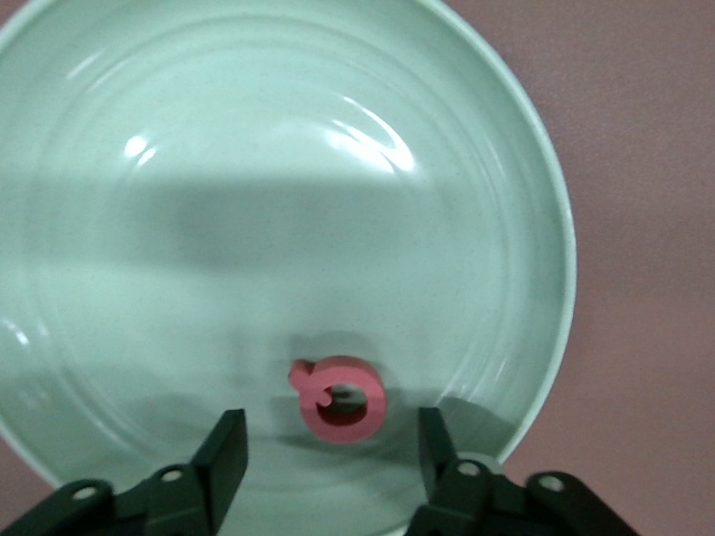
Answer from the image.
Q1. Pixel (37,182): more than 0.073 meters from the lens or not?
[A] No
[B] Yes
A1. [B]

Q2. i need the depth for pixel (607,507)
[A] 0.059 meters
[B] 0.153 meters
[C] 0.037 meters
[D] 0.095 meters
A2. [D]

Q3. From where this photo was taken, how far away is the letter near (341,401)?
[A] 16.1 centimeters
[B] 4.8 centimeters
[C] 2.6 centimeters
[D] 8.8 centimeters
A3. [A]

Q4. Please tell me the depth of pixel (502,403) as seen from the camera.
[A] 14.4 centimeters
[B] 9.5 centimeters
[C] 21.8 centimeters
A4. [A]

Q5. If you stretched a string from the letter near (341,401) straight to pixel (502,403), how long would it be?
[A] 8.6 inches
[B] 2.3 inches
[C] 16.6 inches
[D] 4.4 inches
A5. [B]

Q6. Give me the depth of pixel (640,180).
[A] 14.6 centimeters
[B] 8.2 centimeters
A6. [A]

